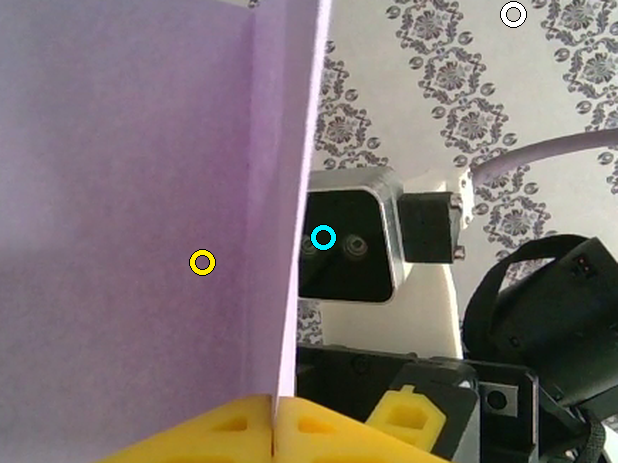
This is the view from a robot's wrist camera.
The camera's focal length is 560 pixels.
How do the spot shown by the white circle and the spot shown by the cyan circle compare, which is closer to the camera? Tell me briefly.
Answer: The spot shown by the cyan circle, it seems.
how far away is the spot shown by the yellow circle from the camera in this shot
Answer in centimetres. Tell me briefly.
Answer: Maybe 12.0 centimetres.
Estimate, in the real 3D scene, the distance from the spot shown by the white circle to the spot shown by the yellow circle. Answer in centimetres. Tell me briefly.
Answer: Approximately 57.8 centimetres.
